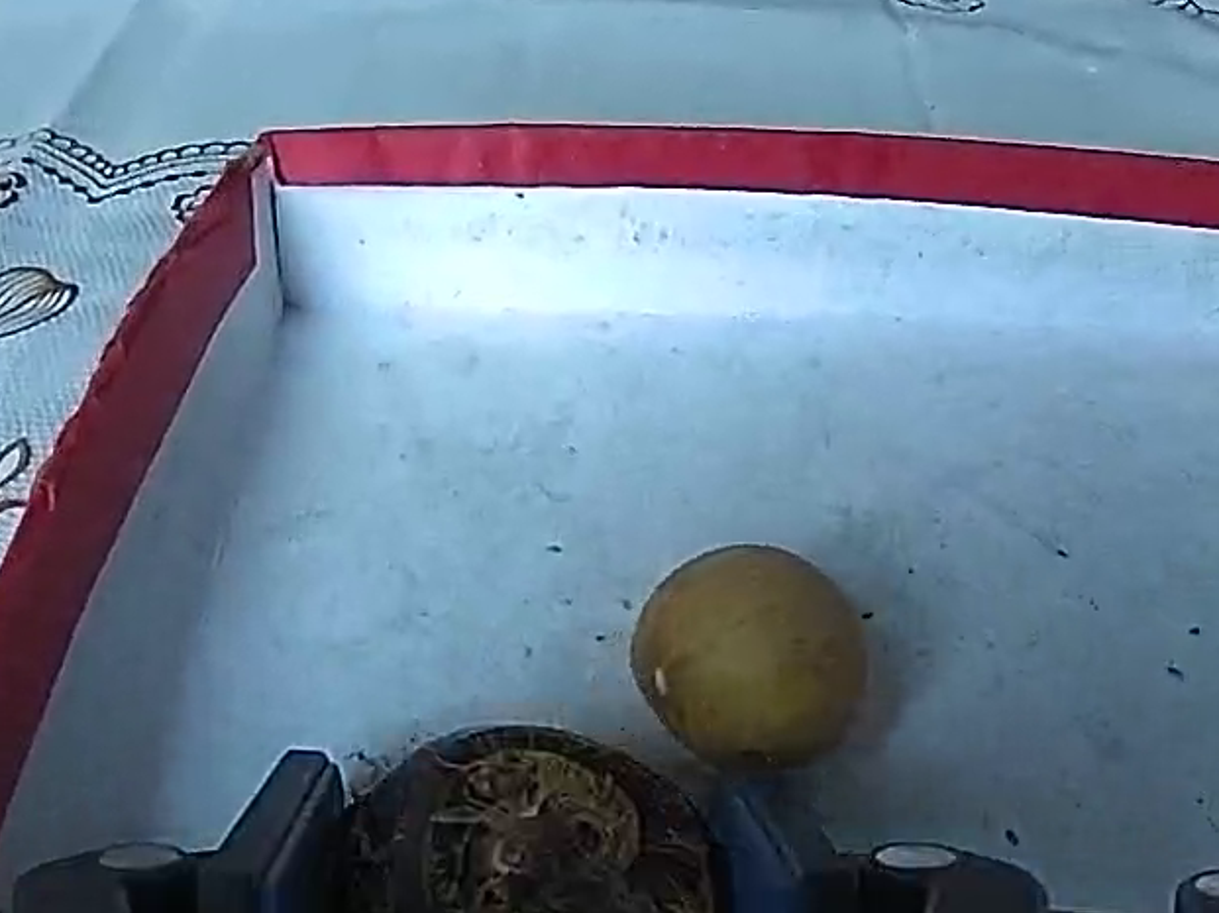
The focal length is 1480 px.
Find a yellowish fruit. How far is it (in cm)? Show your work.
Location: (752, 648)
Opposite edges: (669, 575), (837, 743)
Size in pixels = √((837 − 669)² + (743 − 575)²) = 238 px
Real size ≈ 2.9 cm
Depth = focal length × real size ÷ size in pixels = 1480 × 2.9 ÷ 238 = 18.0 cm
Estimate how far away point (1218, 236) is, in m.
0.246
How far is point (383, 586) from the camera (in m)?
0.207
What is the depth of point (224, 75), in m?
0.348
